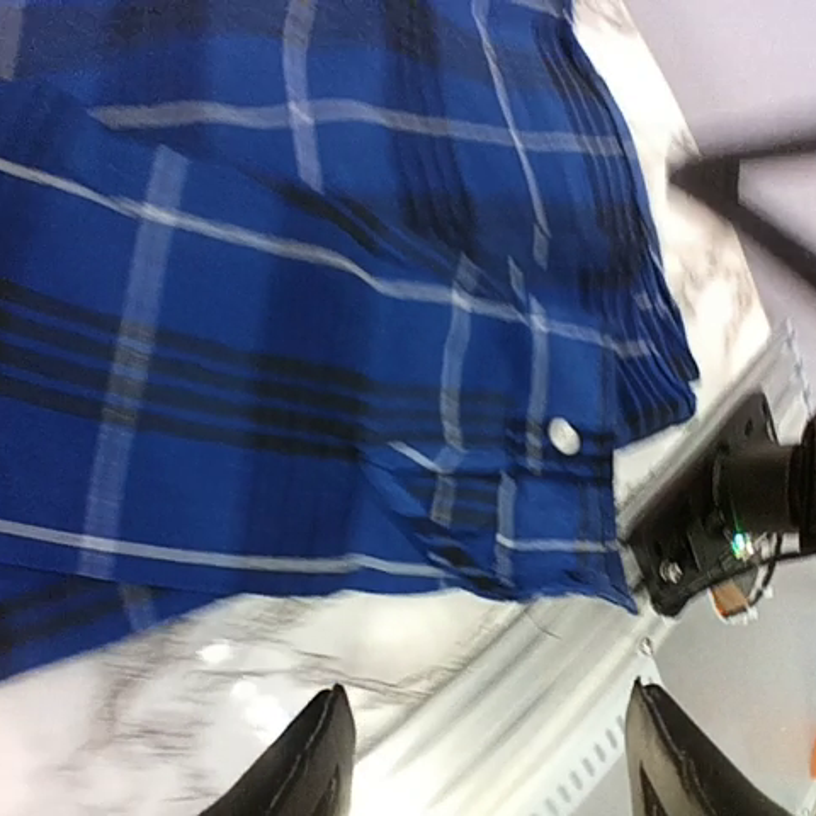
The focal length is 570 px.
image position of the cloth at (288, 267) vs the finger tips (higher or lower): Higher.
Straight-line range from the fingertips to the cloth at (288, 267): 155 mm.
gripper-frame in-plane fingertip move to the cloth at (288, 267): Left: 69 mm, then up: 57 mm.
